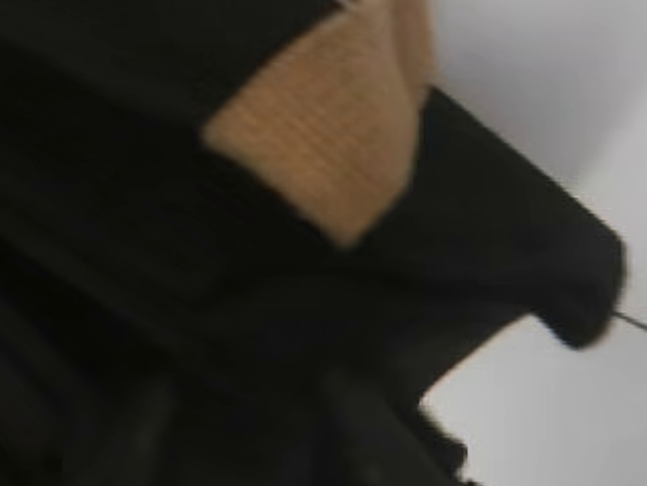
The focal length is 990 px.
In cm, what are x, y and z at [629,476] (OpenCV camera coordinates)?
(9.8, 7.5, 32.6)

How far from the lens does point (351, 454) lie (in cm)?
9.9

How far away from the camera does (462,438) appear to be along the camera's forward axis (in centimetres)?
32.9

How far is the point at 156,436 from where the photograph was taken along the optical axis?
0.328 feet

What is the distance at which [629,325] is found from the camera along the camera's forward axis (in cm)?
32.4

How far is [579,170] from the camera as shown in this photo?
31.9cm

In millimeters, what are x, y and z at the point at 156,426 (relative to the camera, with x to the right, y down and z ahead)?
(-17, 19, 102)

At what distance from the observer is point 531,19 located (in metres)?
0.32

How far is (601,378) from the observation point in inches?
12.75

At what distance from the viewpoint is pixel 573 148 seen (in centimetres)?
31.8

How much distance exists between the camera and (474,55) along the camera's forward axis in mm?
317
